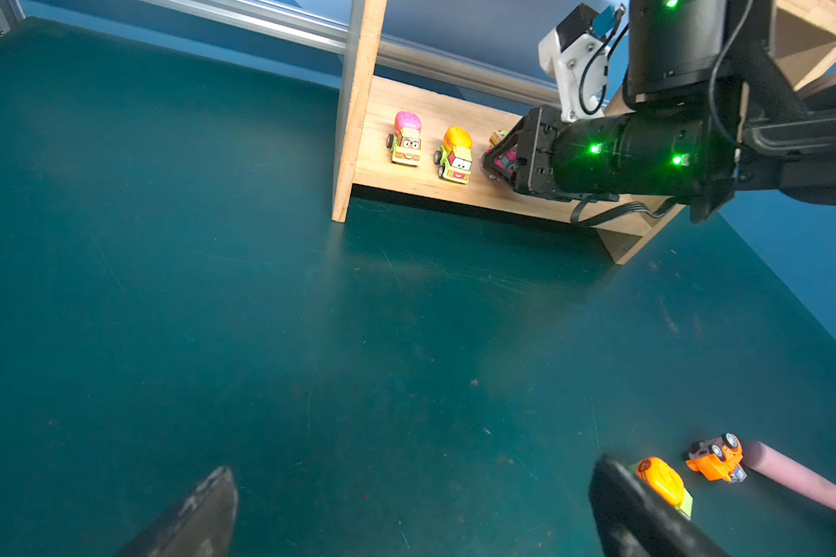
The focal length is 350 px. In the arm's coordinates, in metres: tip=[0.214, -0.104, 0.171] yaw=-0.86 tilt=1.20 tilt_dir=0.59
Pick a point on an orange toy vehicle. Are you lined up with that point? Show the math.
Orange toy vehicle: at (714, 457)
Going straight down, the gripper lands at: (326, 549)
Gap right in the picture ≈ 0.323 m
Gap up in the picture ≈ 0.065 m
Picture right, in the arm's axes = (cos(yaw), sin(yaw)) = (cos(-0.86), sin(-0.86)) = (0.652, -0.758)
Picture up, in the arm's axes = (-sin(yaw), cos(yaw)) = (0.758, 0.652)
Move = gap right · picture right + gap up · picture up = 0.323 · (0.652, -0.758) + 0.065 · (0.758, 0.652) = (0.260, -0.202) m
Goal = tip + move = (0.214, -0.104) + (0.260, -0.202) = (0.474, -0.306) m
Distance to move = √(0.260² + (-0.202)²) = 0.329 m
Lined up (within 0.02 m)? 0.329 ≥ 0.02, so no
